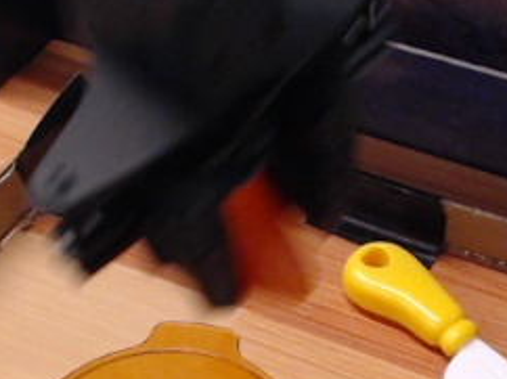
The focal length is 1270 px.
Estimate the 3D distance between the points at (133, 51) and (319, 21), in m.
0.045
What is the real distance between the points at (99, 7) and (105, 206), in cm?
4.4
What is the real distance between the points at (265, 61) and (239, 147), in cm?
2.9
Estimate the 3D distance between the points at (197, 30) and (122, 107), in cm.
3.4
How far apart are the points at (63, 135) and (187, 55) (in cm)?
3.6
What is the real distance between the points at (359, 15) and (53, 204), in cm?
9.4
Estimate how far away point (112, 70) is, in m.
0.287
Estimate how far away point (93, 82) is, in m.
0.285
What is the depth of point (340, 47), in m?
0.311
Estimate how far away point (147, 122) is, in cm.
27.7
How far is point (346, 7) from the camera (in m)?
0.294
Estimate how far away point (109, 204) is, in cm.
28.8
